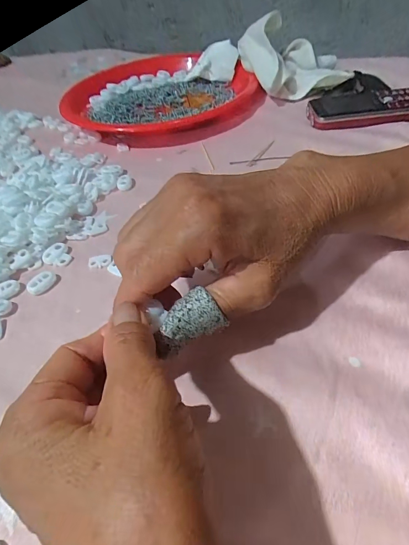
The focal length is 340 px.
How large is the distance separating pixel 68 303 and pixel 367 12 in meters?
0.830

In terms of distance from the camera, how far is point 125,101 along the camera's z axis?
0.451m

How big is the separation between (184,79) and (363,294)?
0.422 m

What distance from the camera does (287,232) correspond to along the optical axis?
0.571ft

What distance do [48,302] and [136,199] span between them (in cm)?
13.0

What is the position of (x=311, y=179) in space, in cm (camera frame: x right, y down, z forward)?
(6.1, -5.3, 19.3)

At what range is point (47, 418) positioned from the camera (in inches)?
4.73

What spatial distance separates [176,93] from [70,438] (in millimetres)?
465

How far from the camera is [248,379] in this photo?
195 millimetres

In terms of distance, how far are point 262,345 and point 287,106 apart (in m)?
0.336

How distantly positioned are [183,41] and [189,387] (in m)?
0.870

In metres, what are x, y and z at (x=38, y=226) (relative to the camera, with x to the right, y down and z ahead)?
(-0.140, -0.038, 0.286)

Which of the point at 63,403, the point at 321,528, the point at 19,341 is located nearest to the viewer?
the point at 63,403

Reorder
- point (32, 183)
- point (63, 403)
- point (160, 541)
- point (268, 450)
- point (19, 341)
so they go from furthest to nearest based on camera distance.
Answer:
point (32, 183), point (19, 341), point (268, 450), point (63, 403), point (160, 541)

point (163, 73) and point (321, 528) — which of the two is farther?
point (163, 73)

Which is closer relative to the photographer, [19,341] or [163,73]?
[19,341]

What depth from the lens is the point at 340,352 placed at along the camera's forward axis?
0.660 ft

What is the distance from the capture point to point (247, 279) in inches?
6.80

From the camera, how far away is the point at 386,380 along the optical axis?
0.186 m

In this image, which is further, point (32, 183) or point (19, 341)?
point (32, 183)

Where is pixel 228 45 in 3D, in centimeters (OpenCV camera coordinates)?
(3.2, -30.7, 45.7)

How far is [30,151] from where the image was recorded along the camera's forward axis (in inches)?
15.65

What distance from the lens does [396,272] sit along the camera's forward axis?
232 mm
